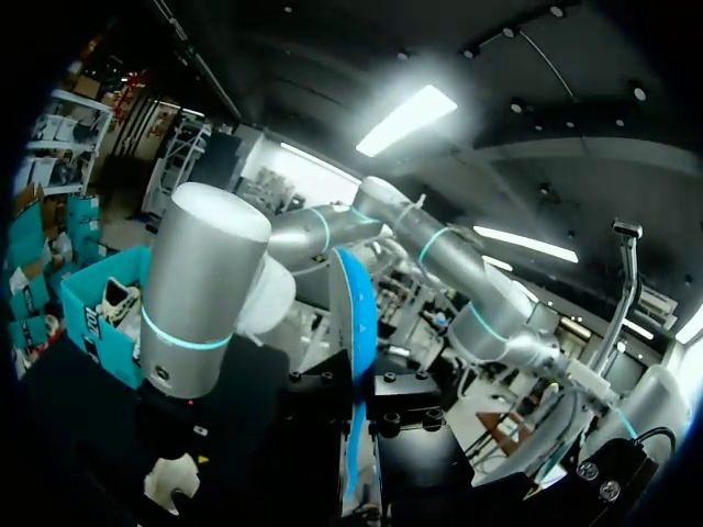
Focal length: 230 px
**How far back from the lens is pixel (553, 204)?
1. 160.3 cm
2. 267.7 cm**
2.

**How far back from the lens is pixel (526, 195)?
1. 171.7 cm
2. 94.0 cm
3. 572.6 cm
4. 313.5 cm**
4.

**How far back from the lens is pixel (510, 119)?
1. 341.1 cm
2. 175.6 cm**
2.

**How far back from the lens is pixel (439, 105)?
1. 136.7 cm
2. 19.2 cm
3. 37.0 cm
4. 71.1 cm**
1.

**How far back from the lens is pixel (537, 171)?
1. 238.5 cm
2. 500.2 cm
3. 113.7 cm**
1.

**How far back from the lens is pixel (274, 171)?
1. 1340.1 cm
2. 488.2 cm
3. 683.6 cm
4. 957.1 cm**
2.

